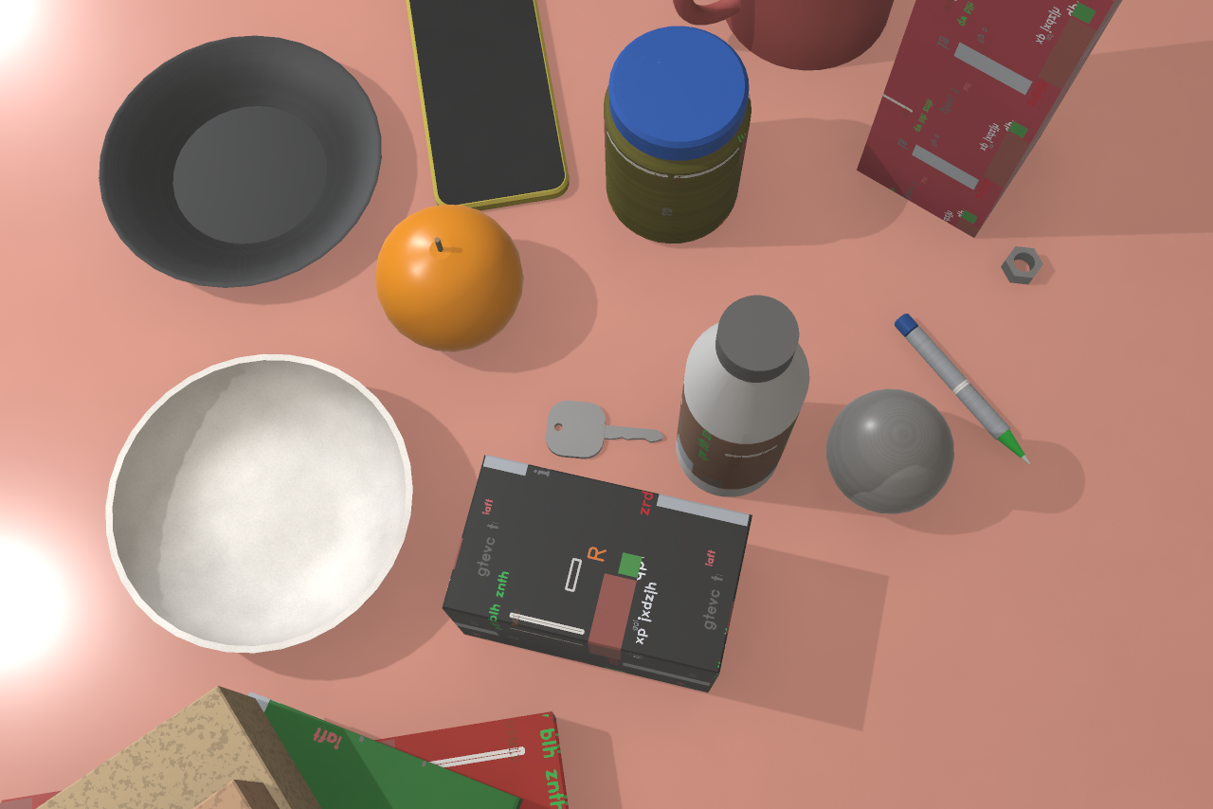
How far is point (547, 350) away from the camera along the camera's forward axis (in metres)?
0.63

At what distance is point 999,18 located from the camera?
0.50 metres

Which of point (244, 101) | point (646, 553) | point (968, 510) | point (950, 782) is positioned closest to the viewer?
point (646, 553)

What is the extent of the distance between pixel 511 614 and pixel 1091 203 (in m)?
0.37

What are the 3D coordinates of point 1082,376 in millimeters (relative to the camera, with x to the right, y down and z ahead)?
(231, -14, 621)

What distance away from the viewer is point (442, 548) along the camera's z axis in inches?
23.61

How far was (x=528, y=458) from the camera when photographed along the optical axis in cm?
61.3

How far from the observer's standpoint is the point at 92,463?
615 mm

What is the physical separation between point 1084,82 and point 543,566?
0.39 metres

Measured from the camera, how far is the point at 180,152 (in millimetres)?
663

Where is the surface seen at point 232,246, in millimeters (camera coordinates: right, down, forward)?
(-188, -79, 644)

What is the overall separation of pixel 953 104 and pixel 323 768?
390 mm

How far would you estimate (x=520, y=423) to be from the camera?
61.8cm

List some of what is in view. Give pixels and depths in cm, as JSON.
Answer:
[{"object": "key", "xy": [587, 430], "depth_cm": 61.3}, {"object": "pen", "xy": [958, 384], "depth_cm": 61.2}]

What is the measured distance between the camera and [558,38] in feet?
2.25

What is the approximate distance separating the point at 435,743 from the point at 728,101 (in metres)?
0.30

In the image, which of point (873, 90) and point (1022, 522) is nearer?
point (1022, 522)
